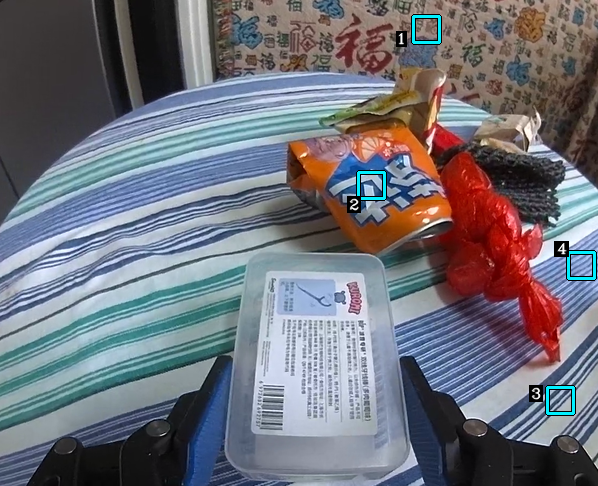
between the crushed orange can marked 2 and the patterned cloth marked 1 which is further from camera The patterned cloth.
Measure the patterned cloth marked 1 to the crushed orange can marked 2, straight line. ~61.2cm.
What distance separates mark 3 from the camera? ~12.1cm.
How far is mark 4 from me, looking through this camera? ~19.6cm.
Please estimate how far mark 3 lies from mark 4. ~13.5cm.
